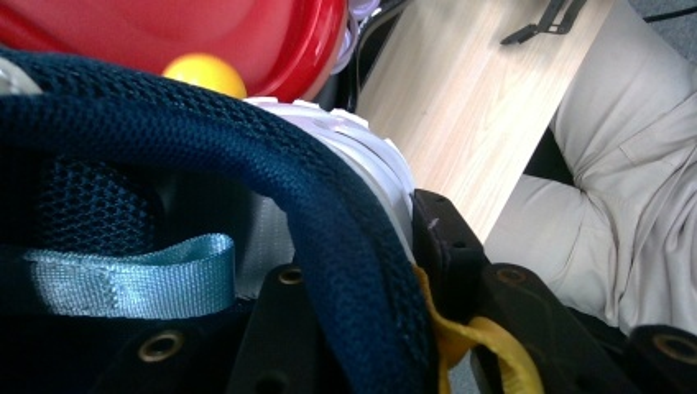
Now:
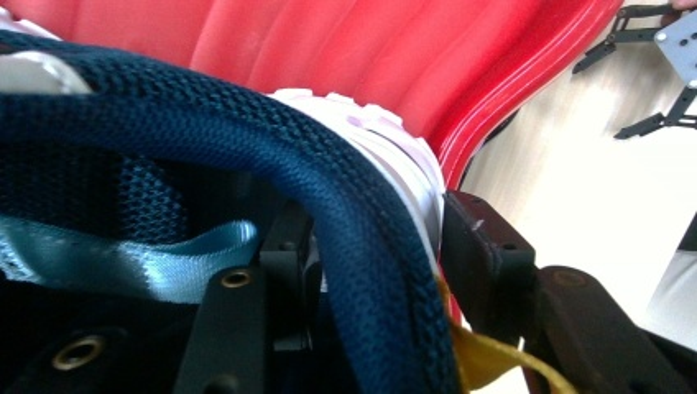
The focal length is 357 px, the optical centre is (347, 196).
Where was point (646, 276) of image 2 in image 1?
[513, 168]
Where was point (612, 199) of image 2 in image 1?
[494, 99]
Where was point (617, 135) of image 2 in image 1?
[502, 41]
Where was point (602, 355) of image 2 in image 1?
on the gripper
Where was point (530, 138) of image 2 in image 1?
[434, 37]
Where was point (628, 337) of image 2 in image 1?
on the gripper
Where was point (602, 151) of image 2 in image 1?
[490, 56]
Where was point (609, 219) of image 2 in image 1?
[490, 116]
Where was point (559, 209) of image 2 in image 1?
[452, 105]
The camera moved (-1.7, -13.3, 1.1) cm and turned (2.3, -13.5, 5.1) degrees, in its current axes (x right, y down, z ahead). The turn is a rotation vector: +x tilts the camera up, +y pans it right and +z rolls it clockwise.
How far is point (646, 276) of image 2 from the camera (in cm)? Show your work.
Match in image 1: (513, 168)
Lens distortion: small
Corrected for the turn = (513, 168) rotated by (-2.3, 13.5, -5.1) degrees = (626, 158)
Parallax in y = 158 - 276 = -118 px
Pixels from centre = 158 - 196 = -38 px
Depth = (focal length × move down - pixels from centre × move ahead) / parallax = (357 × (-13.3) - (-38) × 1.1) / (-118) = (-4748.1 - (-41.8)) / (-118) = -4706.3 / (-118) = 39.9 cm
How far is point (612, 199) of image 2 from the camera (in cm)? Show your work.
Match in image 1: (494, 99)
Lens distortion: small
Corrected for the turn = (494, 99) rotated by (-2.3, 13.5, -5.1) degrees = (592, 84)
Parallax in y = 84 - 199 = -115 px
Pixels from centre = 84 - 196 = -112 px
Depth = (focal length × move down - pixels from centre × move ahead) / parallax = (357 × (-13.3) - (-112) × 1.1) / (-115) = (-4748.1 - (-123.2)) / (-115) = -4624.9 / (-115) = 40.2 cm
